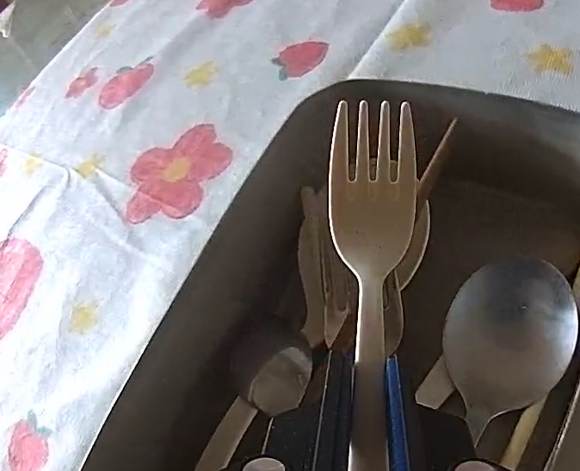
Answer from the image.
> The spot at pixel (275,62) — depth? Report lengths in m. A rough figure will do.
0.31 m
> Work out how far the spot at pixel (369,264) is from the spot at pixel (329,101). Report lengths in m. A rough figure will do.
0.08 m
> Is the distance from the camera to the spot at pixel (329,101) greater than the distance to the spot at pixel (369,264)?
yes
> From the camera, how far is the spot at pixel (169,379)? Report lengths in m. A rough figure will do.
0.17 m
